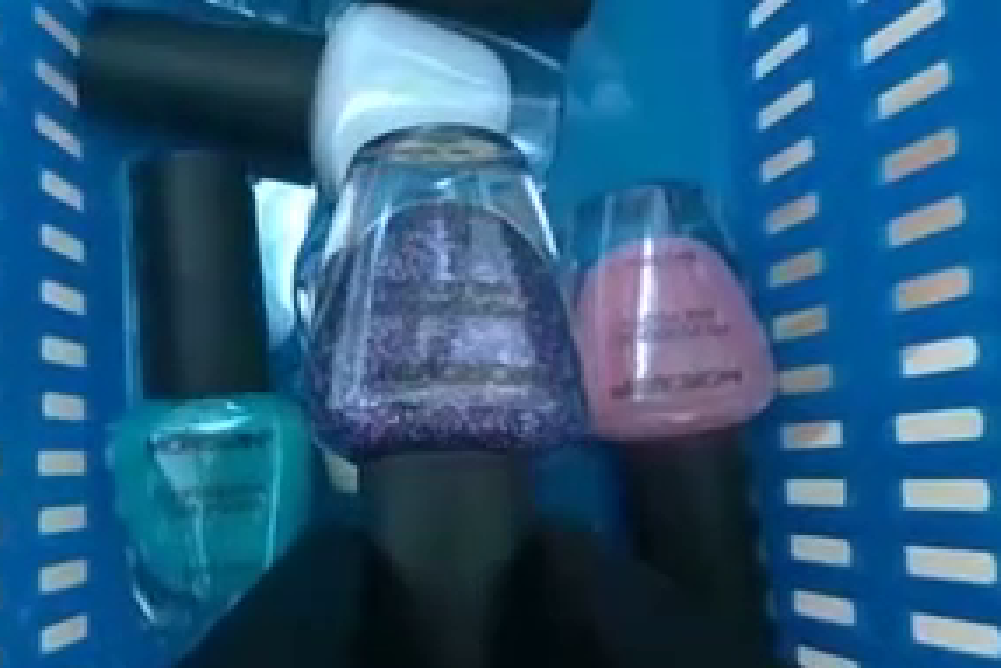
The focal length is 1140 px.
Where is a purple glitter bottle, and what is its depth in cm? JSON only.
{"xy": [446, 368], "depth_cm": 9.7}
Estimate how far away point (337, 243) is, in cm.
10.8
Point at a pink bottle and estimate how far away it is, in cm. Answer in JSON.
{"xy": [677, 361], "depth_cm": 13.0}
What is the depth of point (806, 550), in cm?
14.1
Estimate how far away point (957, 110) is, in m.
0.116
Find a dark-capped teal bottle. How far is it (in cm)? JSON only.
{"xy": [211, 452], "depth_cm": 13.4}
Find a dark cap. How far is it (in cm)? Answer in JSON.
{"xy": [204, 334], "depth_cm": 14.1}
